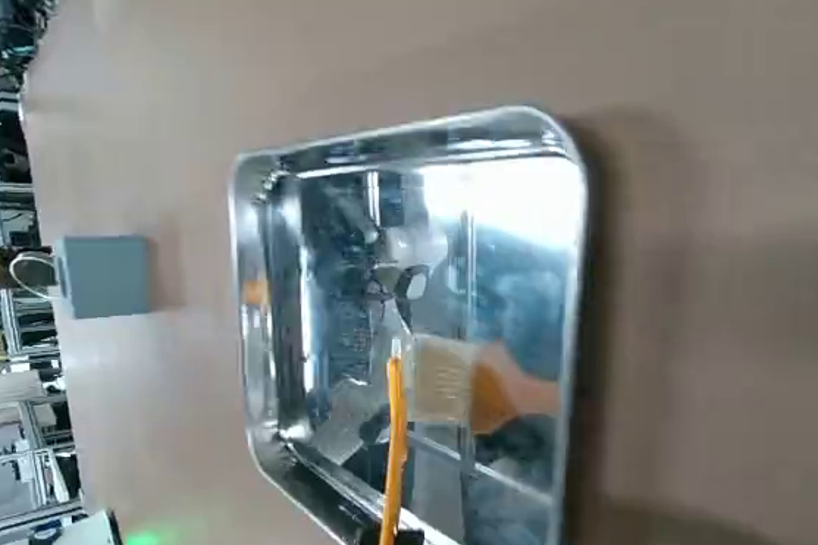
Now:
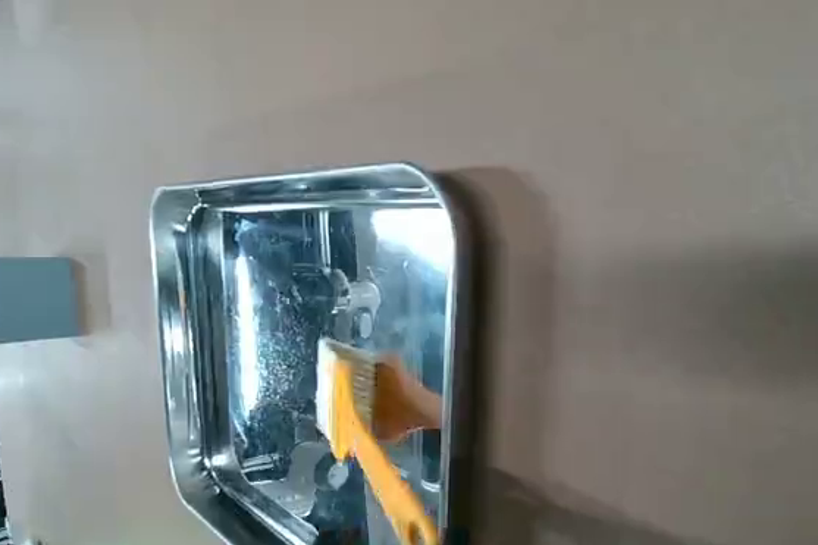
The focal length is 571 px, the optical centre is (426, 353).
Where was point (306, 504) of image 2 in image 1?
hidden
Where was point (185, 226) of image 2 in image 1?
[266, 195]
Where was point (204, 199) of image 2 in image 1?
[285, 165]
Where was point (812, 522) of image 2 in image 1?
out of view
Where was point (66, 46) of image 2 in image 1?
[140, 23]
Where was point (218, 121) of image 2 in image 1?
[299, 84]
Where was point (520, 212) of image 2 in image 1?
[655, 156]
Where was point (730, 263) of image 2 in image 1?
out of view
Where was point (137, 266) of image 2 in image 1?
[211, 240]
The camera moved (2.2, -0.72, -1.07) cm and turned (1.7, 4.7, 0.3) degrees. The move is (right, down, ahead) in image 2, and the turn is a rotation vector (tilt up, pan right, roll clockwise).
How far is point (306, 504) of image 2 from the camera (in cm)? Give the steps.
Match in image 1: hidden, so can't triangulate
Estimated depth ≈ 30.5 cm
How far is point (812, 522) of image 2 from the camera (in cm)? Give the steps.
Match in image 1: out of view, so can't triangulate
Estimated depth ≈ 12.9 cm
